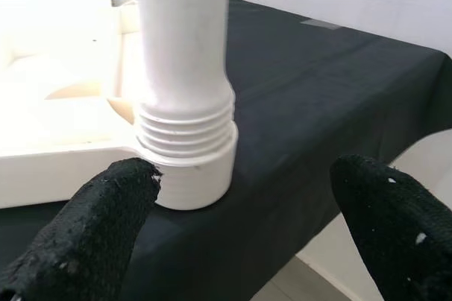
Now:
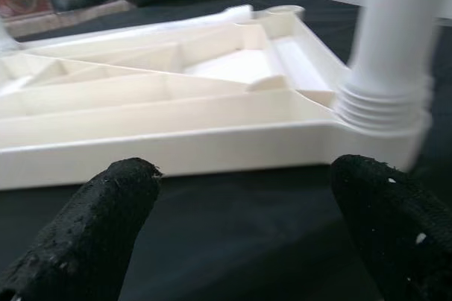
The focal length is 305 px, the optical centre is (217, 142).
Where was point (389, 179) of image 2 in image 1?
on the gripper
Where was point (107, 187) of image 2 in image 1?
on the gripper
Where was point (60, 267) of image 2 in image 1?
on the gripper
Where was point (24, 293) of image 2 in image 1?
on the gripper
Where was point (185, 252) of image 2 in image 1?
out of view
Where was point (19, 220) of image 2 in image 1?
out of view
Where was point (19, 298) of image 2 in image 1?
on the gripper
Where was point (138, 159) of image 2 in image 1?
on the gripper
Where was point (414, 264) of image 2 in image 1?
on the gripper
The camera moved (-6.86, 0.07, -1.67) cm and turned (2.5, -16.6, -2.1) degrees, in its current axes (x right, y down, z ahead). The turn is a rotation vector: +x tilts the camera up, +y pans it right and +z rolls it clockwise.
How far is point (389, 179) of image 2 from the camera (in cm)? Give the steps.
Match in image 1: it moves with the camera, so can't triangulate
Depth by eye ≈ 7.5 cm
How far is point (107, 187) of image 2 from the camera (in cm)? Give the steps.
Match in image 1: it moves with the camera, so can't triangulate
Depth by eye ≈ 7.4 cm
